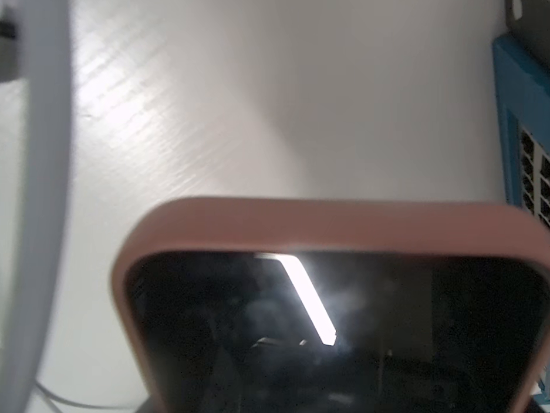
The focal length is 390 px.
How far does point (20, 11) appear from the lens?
0.089 metres

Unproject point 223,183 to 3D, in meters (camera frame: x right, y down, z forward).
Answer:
(-0.017, -0.008, 0.147)

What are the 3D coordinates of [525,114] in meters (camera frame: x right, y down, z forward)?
(0.082, -0.028, 0.116)

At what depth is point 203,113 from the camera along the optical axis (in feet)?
0.406

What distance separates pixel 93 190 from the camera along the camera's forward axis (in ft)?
0.458

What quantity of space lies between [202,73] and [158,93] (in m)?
0.014

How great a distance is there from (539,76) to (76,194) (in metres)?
0.148

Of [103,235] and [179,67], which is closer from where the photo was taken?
[179,67]

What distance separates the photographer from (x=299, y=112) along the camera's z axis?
0.421ft

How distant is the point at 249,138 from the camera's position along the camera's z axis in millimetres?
134

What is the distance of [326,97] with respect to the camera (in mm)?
126

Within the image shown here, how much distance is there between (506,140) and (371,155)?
5.7cm

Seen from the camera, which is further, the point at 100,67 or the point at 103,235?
the point at 103,235

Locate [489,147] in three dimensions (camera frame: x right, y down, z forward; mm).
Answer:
(93, -23, 156)

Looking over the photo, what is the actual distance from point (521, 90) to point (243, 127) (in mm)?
90

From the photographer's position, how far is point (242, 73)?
11.5 cm

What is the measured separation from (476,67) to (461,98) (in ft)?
0.042

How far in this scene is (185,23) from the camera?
10.2 centimetres

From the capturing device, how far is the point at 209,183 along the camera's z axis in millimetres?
146

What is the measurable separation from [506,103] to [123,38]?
0.122 meters
